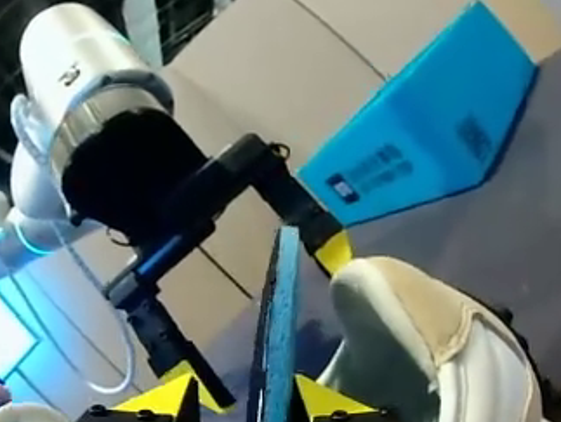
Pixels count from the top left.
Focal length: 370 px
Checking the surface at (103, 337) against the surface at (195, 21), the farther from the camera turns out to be the surface at (195, 21).
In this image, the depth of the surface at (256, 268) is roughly 1.87 m.
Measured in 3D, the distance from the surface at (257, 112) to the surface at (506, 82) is 1.69 m.
